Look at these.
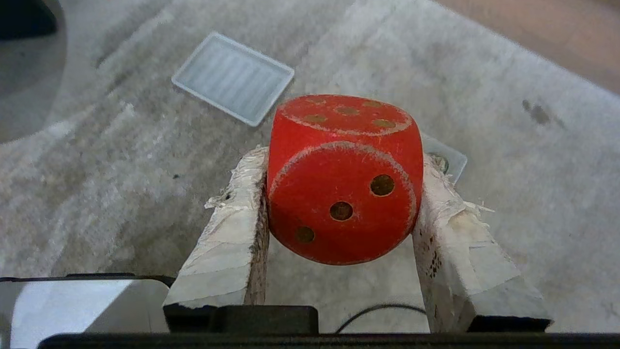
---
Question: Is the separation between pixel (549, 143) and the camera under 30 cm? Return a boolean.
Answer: false

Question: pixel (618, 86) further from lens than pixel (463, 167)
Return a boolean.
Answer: true

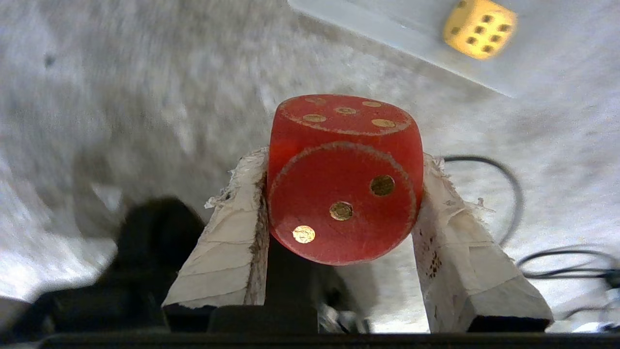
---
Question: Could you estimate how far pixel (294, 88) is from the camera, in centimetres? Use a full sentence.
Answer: Pixel (294, 88) has a depth from the camera of 40.1 cm.

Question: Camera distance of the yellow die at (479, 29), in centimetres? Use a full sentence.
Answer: In camera coordinates, the yellow die at (479, 29) has a depth of 30.2 cm.

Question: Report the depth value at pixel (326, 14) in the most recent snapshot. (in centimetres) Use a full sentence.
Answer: The photo places pixel (326, 14) in the most recent snapshot at a depth of 34.5 cm.

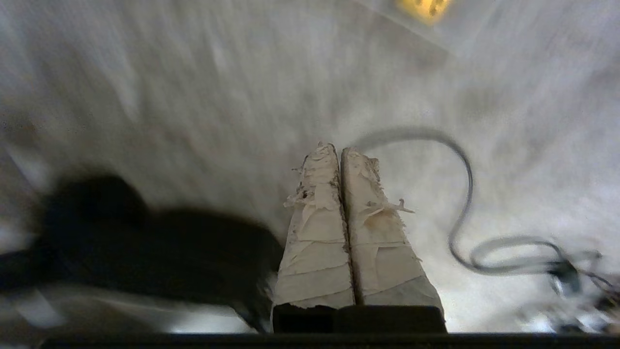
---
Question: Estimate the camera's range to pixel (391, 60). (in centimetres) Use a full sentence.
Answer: The distance from the camera to pixel (391, 60) is 40.9 cm.

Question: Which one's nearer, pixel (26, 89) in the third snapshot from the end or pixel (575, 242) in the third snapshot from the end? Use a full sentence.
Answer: Pixel (26, 89) in the third snapshot from the end and pixel (575, 242) in the third snapshot from the end differ in depth, and the closer of them is pixel (575, 242) in the third snapshot from the end.

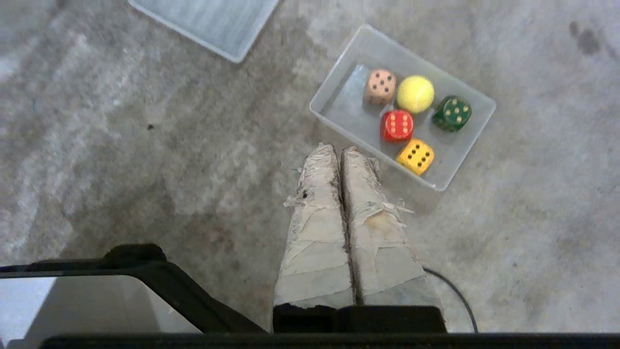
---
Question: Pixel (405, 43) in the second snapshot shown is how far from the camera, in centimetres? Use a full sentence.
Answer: As far as I can tell, pixel (405, 43) in the second snapshot shown is 36.2 cm from the camera.

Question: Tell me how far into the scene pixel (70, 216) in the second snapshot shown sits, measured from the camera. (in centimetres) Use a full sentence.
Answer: From where the picture was taken, pixel (70, 216) in the second snapshot shown is about 56.5 cm away.

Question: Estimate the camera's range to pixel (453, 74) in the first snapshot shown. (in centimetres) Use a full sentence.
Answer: The distance from the camera to pixel (453, 74) in the first snapshot shown is 75.5 cm.

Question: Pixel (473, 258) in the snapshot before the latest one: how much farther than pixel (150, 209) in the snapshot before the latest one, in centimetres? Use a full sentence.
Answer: Compared with pixel (150, 209) in the snapshot before the latest one, pixel (473, 258) in the snapshot before the latest one is farther from the lens by 14.3 cm.

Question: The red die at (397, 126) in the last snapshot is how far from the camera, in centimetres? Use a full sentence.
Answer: Seen from the camera, the red die at (397, 126) in the last snapshot lies at a depth of 52.9 cm.

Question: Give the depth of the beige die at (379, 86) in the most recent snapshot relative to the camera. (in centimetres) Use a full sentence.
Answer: The beige die at (379, 86) in the most recent snapshot lies at roughly 53.5 cm from the camera.

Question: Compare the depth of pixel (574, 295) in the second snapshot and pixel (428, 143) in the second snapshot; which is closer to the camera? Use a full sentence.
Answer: Pixel (574, 295) in the second snapshot and pixel (428, 143) in the second snapshot differ in depth, and the closer of them is pixel (428, 143) in the second snapshot.

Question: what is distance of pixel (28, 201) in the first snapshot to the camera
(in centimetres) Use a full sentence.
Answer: The distance between the lens and pixel (28, 201) in the first snapshot is 70.6 cm.

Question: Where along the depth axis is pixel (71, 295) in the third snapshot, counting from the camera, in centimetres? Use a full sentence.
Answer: Seen from the camera, pixel (71, 295) in the third snapshot lies at a depth of 26.4 cm.

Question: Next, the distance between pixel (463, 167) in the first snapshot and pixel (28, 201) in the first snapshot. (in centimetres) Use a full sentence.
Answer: From pixel (463, 167) in the first snapshot to pixel (28, 201) in the first snapshot it is 95.1 cm.

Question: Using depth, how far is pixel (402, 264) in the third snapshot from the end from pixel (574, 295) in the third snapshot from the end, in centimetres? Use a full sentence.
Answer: Between pixel (402, 264) in the third snapshot from the end and pixel (574, 295) in the third snapshot from the end, the distance is 45.6 cm.

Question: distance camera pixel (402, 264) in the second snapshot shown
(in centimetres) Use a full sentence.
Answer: Seen from the camera, pixel (402, 264) in the second snapshot shown lies at a depth of 65.5 cm.

